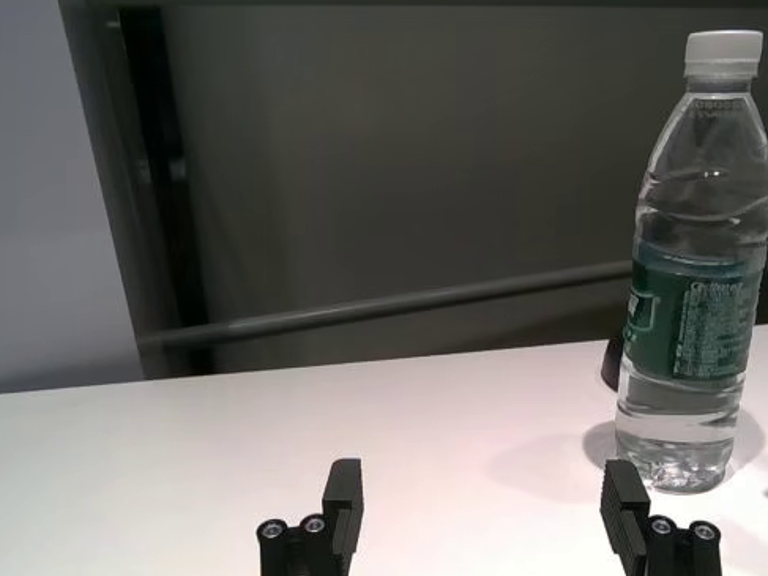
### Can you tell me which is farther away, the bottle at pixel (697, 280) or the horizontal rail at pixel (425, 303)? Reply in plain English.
Of the bottle at pixel (697, 280) and the horizontal rail at pixel (425, 303), the camera is farther from the horizontal rail.

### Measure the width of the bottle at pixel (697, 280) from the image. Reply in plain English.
The bottle at pixel (697, 280) measures 5.9 centimetres across.

